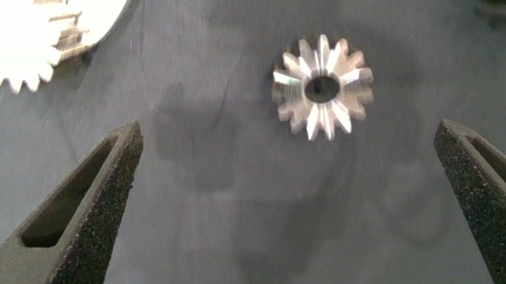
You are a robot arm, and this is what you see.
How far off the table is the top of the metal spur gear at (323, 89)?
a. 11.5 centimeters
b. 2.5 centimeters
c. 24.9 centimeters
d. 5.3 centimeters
b
